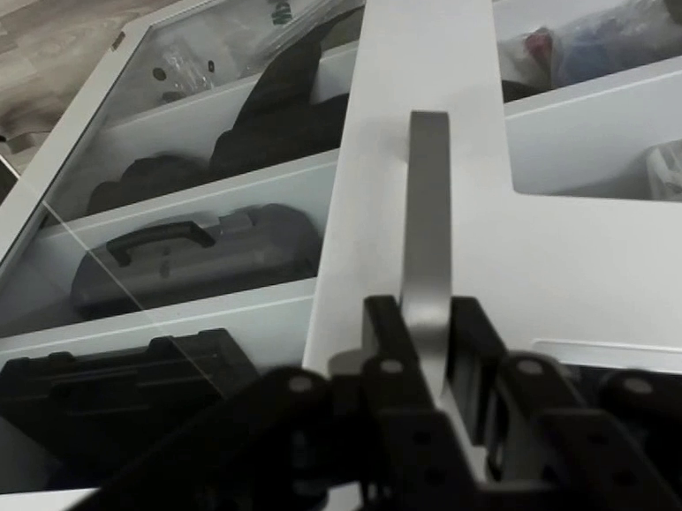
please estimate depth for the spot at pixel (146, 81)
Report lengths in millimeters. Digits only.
1213
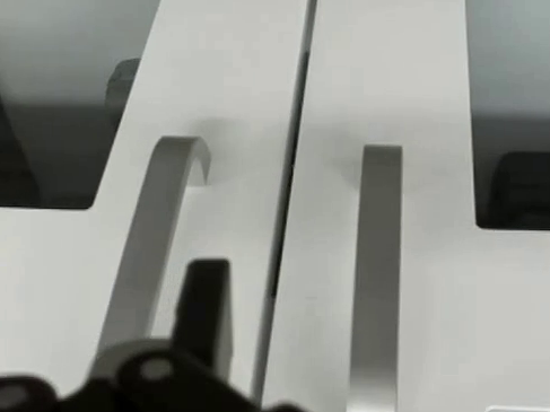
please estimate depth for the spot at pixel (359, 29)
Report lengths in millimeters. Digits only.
337
